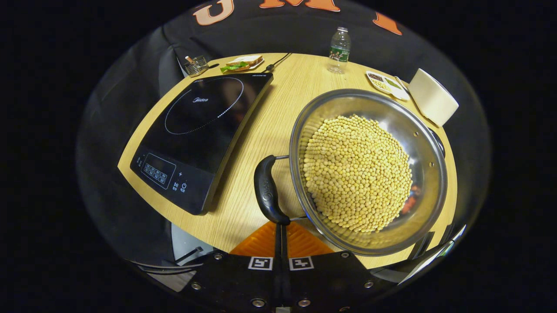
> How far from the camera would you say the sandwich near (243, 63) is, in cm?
Roughly 34.3 centimetres.
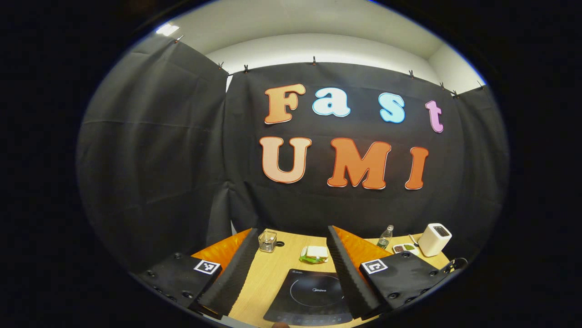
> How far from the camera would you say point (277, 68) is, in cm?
Roughly 92.5 centimetres.
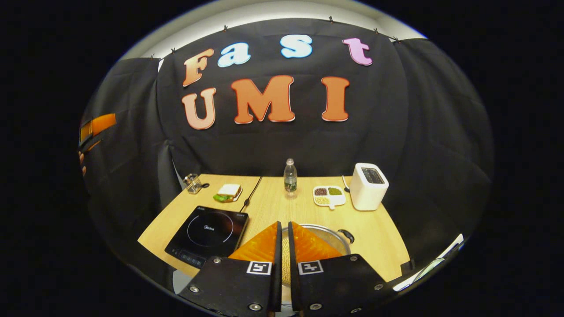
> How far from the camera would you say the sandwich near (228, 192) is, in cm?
Roughly 65.8 centimetres.
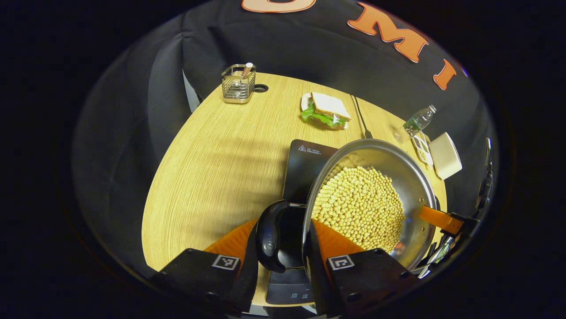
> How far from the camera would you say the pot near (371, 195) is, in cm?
Roughly 19.7 centimetres.
